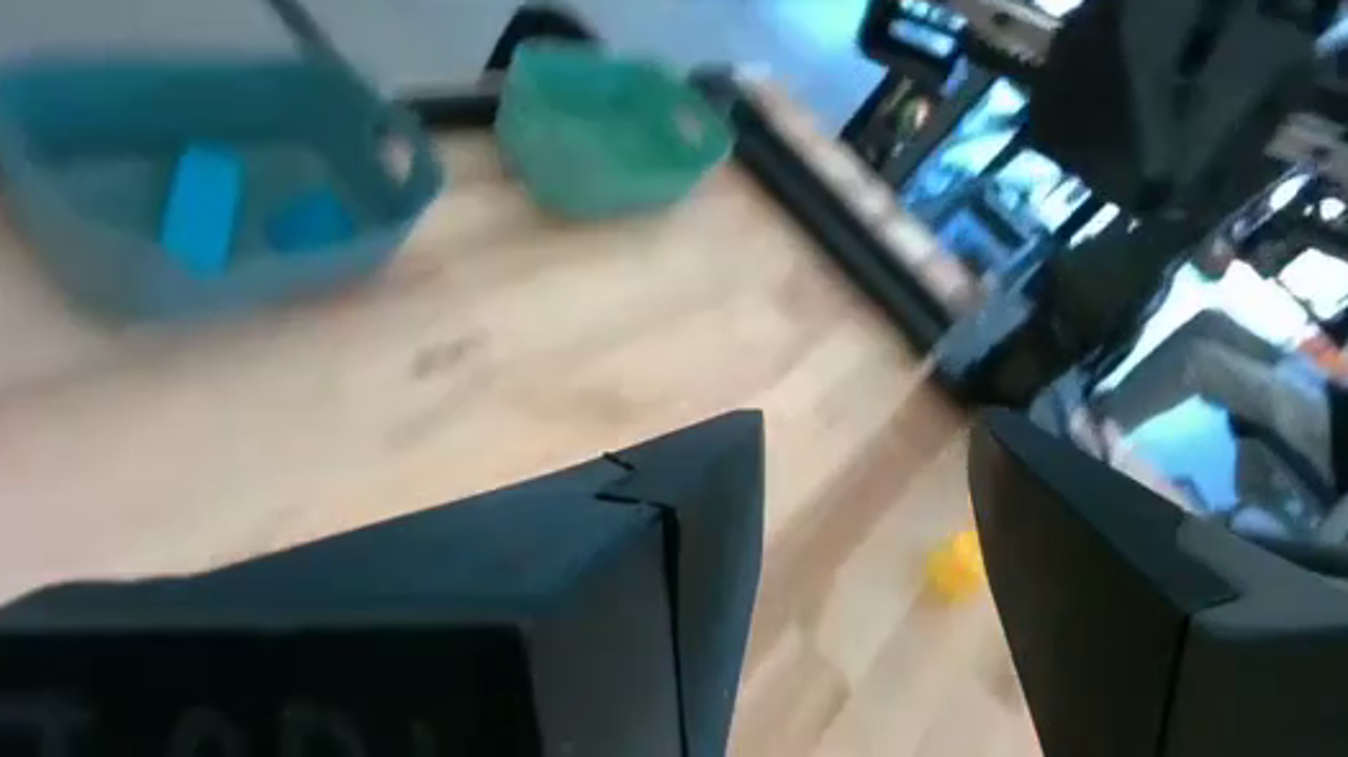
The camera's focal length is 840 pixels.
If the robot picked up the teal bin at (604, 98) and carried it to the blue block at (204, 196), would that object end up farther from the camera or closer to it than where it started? Closer.
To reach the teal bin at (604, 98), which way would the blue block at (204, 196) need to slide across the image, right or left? Right.
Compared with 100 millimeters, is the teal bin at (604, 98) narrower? No.
